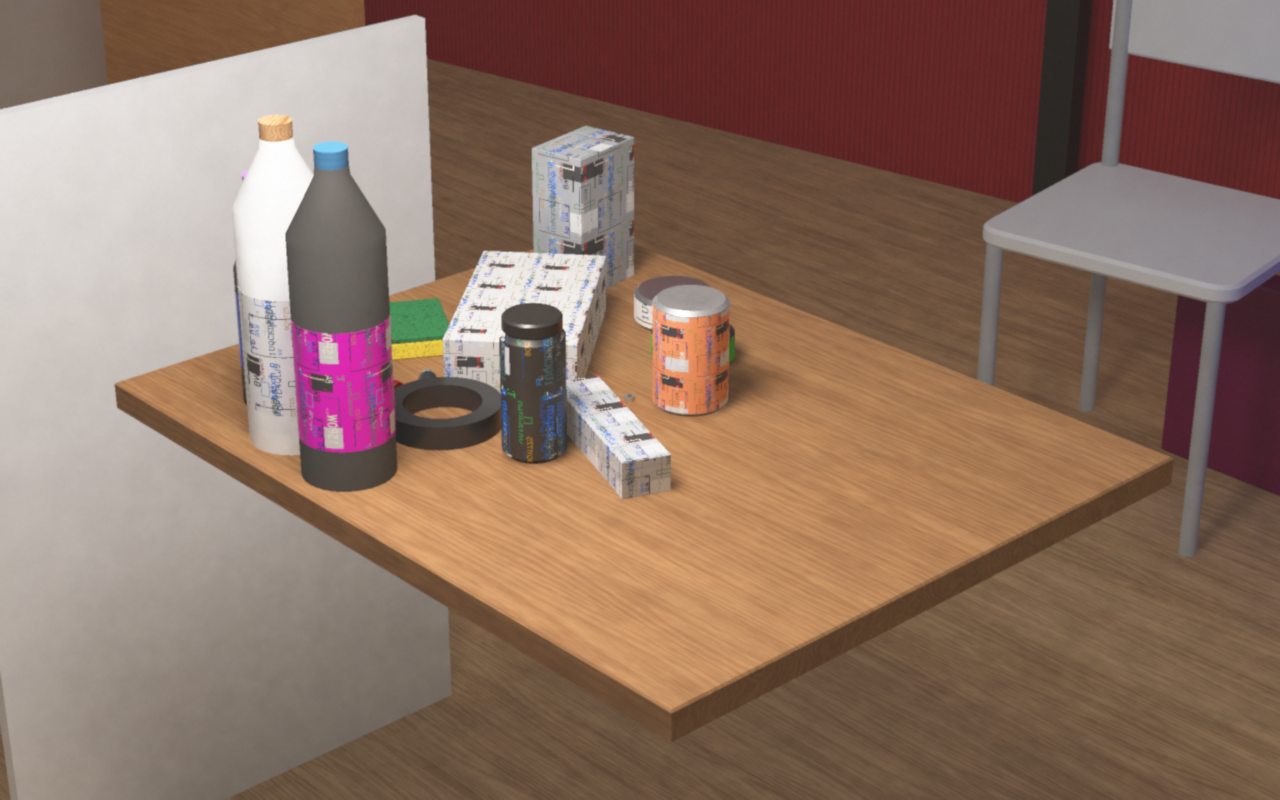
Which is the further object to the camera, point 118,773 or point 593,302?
point 118,773

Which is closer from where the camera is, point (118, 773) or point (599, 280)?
point (599, 280)

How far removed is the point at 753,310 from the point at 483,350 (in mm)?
356

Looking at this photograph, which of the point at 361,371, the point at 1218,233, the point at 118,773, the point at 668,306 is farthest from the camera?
the point at 1218,233

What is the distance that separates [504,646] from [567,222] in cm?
107.2

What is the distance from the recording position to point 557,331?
206.0 cm

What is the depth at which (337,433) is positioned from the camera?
2030mm

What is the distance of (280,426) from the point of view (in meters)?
2.111

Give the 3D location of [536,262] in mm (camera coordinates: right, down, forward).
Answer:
(-109, -144, 2396)

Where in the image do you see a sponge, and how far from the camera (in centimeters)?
(417,328), 233.2 centimeters

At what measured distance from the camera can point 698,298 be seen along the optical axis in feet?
7.156

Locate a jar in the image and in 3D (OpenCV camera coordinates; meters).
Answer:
(533, 383), at (-0.096, -0.015, 2.066)

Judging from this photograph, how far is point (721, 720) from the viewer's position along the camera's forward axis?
124.64 inches

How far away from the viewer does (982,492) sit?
2.056 meters

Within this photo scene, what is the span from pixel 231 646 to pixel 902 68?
105.74 inches

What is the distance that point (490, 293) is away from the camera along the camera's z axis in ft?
7.606

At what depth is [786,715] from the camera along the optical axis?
3.178m

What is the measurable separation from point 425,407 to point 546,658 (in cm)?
44.6

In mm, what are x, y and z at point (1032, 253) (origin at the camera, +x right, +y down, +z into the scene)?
(614, -229, 3573)
